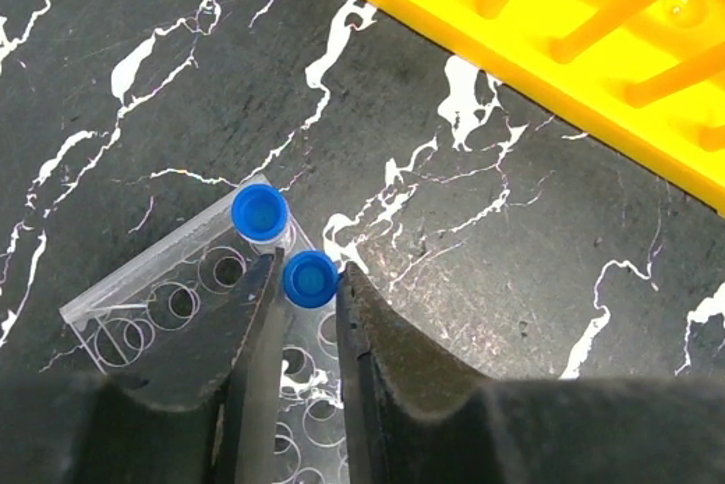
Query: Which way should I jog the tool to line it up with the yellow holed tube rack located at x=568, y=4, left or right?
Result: right
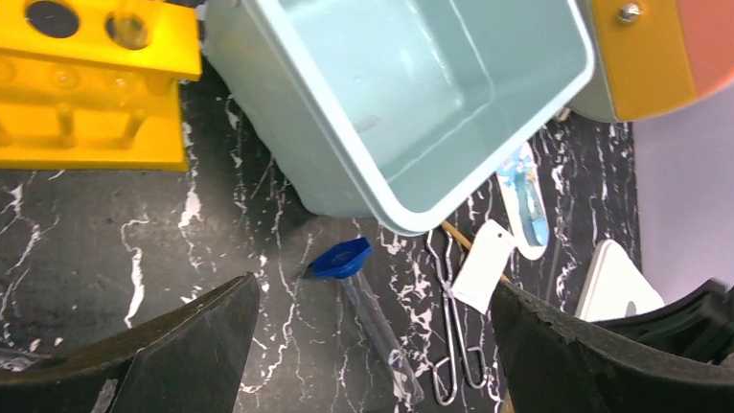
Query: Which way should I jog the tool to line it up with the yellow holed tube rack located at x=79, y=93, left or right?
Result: left
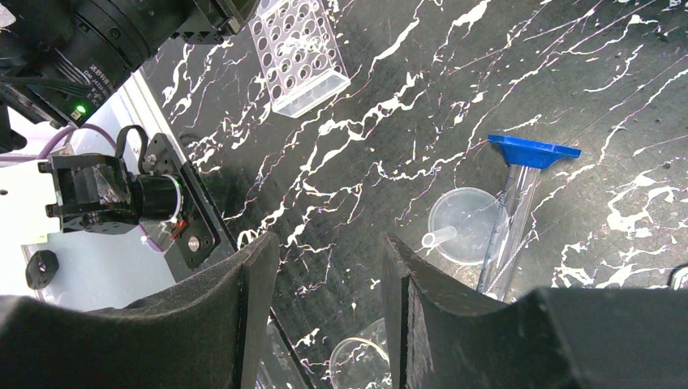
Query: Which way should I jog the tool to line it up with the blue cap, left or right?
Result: right
